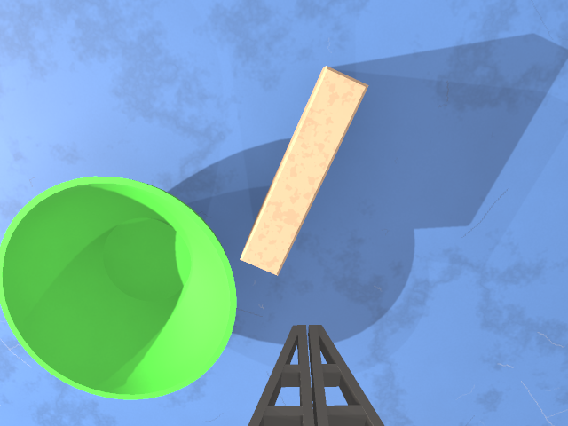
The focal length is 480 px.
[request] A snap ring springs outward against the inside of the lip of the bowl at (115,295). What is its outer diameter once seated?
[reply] 0.083 meters
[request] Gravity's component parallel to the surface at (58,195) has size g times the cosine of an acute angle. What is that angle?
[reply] 22°
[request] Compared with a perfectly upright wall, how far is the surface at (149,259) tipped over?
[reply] 90°
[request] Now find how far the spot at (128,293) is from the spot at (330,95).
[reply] 0.126 meters
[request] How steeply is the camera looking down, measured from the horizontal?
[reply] 74°
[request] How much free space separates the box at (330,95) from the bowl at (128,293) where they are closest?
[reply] 0.005 meters
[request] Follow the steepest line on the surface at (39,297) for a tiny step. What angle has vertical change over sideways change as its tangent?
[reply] 59°
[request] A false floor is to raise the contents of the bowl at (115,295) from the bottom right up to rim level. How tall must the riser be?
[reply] 0.034 meters
